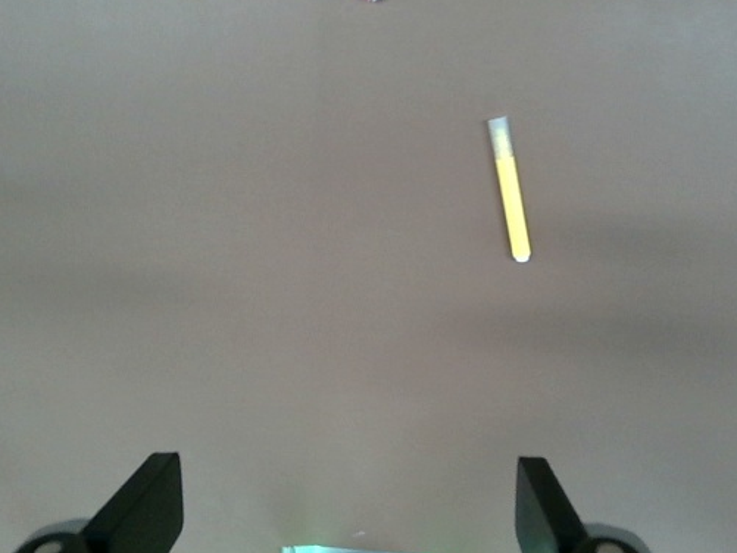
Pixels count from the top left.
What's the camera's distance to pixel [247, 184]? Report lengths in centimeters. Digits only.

51.2

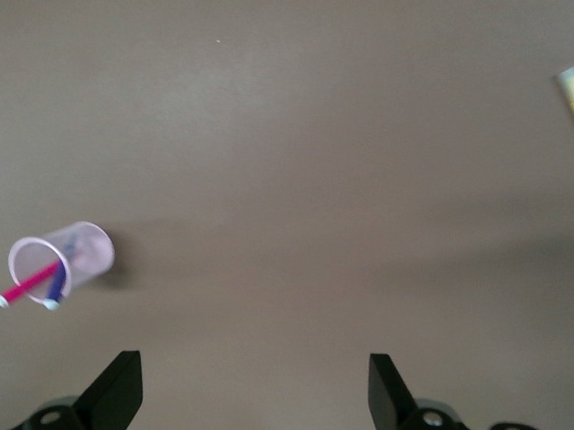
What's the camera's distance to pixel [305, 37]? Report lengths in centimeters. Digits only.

45.8

